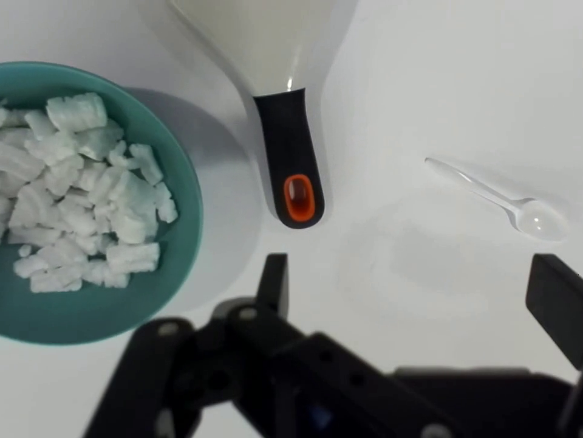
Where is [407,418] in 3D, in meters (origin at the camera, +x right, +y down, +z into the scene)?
(0.019, 0.032, 0.071)

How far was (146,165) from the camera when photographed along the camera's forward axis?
1.045 feet

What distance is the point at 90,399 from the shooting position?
15.26 inches

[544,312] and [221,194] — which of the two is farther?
[221,194]

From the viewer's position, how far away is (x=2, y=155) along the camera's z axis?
0.975ft

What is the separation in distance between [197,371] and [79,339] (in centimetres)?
22.1

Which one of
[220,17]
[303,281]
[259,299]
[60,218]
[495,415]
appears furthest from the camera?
[303,281]

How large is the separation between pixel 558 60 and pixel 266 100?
0.233 m

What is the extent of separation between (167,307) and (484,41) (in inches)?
12.70

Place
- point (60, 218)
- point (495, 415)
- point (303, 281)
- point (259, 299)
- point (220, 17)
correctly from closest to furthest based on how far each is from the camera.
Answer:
point (495, 415) → point (259, 299) → point (220, 17) → point (60, 218) → point (303, 281)

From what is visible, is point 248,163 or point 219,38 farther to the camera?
point 248,163

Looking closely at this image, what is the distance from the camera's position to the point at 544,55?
1.097ft

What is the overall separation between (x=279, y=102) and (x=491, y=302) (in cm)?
26.1

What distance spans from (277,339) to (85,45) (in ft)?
0.938

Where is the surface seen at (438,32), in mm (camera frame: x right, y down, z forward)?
(109, -138, 324)

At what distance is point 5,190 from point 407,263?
29.9cm

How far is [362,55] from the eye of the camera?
1.065ft

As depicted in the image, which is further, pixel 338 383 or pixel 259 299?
pixel 259 299

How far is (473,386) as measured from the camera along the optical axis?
8.9 centimetres

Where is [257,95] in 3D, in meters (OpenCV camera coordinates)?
(-0.022, -0.083, 0.301)

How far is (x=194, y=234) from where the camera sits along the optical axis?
11.96 inches

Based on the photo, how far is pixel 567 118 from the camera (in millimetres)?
350

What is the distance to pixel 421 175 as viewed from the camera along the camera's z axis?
35.4cm
